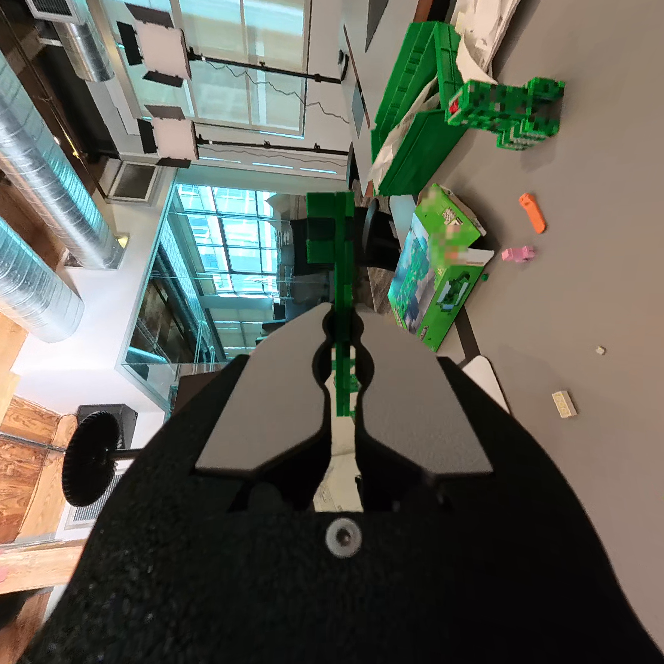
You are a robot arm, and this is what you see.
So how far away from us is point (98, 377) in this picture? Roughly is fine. Depth: 9 feet.
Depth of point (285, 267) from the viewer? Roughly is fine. Around 16 feet.
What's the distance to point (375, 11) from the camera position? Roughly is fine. About 3 feet.
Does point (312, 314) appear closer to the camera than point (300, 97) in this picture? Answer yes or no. yes
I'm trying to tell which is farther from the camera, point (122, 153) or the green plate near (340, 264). My answer is point (122, 153).
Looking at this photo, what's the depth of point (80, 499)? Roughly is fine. I'd say 4 feet.
